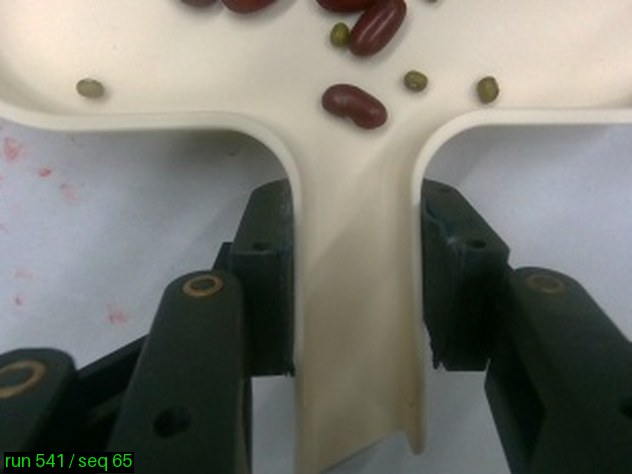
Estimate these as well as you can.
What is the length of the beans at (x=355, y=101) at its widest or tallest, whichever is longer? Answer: 0.5in
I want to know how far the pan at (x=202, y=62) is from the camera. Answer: 3.8in
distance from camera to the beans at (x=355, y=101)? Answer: 3.6in
